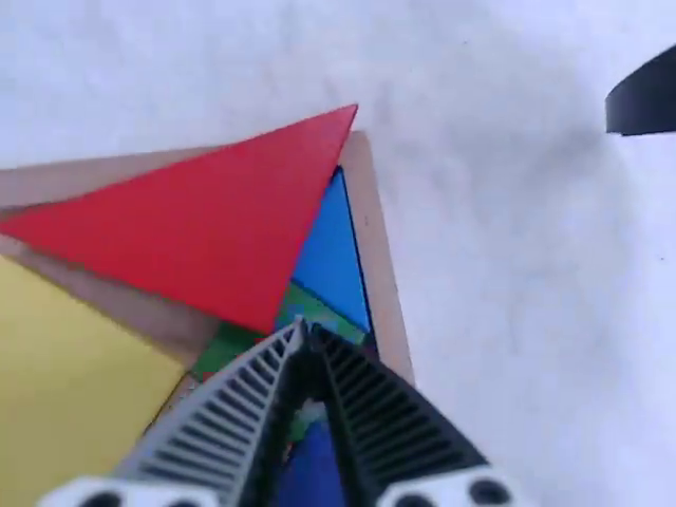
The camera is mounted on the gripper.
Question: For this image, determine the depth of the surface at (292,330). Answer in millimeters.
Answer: Close to 119 mm.

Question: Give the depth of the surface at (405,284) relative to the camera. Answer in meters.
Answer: Roughly 0.153 m from the viewpoint.

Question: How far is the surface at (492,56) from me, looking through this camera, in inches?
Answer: 6.5 in.

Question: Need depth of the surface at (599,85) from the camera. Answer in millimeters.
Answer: Looks like 176 mm.

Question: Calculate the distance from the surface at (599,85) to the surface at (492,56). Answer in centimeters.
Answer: They're about 4.4 cm apart.

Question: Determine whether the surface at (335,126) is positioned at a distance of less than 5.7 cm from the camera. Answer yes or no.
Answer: no

